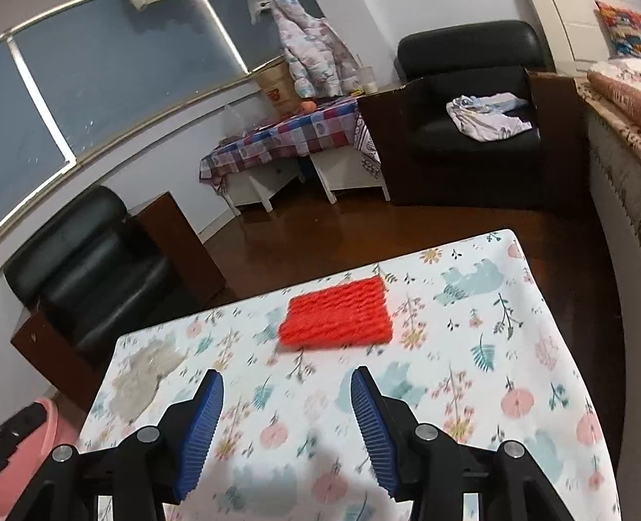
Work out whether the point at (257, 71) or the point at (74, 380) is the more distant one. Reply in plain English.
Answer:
The more distant is the point at (257, 71).
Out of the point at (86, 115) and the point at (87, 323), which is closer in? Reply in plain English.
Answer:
That would be the point at (87, 323).
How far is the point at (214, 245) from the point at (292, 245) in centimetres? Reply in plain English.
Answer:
Somewhere around 72 centimeters.
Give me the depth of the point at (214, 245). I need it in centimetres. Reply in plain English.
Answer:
198 centimeters or so.
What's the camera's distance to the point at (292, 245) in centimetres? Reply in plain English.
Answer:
Its depth is about 153 centimeters.
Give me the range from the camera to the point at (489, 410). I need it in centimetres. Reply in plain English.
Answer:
15 centimeters from the camera.
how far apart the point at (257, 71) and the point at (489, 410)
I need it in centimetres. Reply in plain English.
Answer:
I'd say 267 centimeters.
